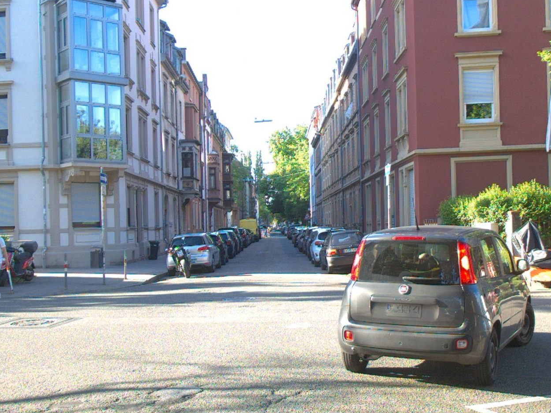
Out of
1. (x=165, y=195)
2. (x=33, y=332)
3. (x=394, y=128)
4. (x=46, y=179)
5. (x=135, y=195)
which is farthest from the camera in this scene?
(x=165, y=195)

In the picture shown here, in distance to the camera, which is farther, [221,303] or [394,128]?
[394,128]

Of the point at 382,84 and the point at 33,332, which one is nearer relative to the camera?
the point at 33,332

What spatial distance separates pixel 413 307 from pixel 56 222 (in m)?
24.1

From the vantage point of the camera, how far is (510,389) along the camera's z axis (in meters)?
6.76

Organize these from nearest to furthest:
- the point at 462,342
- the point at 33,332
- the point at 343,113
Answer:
the point at 462,342 < the point at 33,332 < the point at 343,113

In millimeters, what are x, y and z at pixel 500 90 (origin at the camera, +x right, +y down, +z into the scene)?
(8284, -4078, 26019)

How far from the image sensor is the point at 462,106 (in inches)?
1032

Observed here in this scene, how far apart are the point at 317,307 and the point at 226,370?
5547 millimetres

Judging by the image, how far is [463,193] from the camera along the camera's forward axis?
86.0ft

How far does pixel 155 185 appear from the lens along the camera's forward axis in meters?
39.7

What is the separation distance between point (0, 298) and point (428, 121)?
16020 millimetres

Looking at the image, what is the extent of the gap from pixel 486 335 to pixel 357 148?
39.6 metres

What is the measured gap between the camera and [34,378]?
25.5 feet

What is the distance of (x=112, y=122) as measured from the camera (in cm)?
3022

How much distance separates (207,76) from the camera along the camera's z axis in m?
71.4

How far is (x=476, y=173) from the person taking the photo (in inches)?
1029

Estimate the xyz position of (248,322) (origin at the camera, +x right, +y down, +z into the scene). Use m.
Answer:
(-0.42, 1.74, 11.18)

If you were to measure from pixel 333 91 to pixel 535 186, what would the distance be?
3995 centimetres

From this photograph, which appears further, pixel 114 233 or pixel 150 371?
pixel 114 233

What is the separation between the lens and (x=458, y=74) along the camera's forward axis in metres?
26.3

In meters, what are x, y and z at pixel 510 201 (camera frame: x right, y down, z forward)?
(7.33, -0.14, 21.94)

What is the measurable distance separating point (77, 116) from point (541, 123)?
17.6m
